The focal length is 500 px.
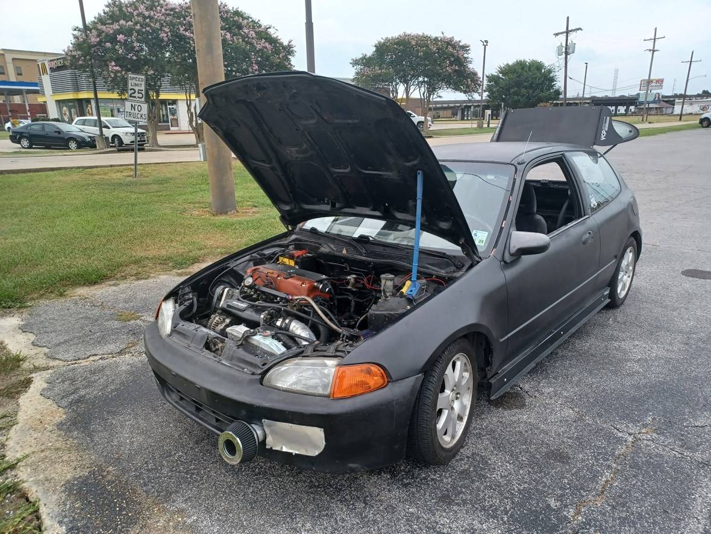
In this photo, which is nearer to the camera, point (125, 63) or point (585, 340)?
point (585, 340)

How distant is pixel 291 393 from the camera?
2.23 metres

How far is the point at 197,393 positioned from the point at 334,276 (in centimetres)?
134

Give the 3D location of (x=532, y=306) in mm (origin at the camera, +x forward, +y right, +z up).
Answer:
(3158, 1123, -252)

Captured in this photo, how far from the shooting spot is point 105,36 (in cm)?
2117

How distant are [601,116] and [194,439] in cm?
501

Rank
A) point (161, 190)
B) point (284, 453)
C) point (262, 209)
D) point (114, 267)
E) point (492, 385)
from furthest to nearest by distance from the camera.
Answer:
point (161, 190)
point (262, 209)
point (114, 267)
point (492, 385)
point (284, 453)

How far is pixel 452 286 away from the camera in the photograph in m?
2.66

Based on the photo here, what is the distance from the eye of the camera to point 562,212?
14.3ft

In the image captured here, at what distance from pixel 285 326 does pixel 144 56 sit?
74.0 feet

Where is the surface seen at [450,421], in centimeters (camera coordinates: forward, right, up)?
(261, 50, -81)

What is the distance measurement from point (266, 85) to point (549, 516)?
2.59m

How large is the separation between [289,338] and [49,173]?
1433 cm

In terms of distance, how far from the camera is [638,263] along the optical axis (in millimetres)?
6113

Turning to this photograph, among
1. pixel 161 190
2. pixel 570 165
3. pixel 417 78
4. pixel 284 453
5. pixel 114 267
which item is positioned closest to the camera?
pixel 284 453

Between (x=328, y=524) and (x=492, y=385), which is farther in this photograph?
(x=492, y=385)

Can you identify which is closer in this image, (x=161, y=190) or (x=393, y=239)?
(x=393, y=239)

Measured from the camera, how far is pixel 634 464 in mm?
2621

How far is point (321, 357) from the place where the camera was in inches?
91.4

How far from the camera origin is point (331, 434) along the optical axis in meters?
2.16

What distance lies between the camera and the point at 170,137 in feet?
119

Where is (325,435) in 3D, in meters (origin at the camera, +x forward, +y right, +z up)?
(2.17, -0.13, -0.73)

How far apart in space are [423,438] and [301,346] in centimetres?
74
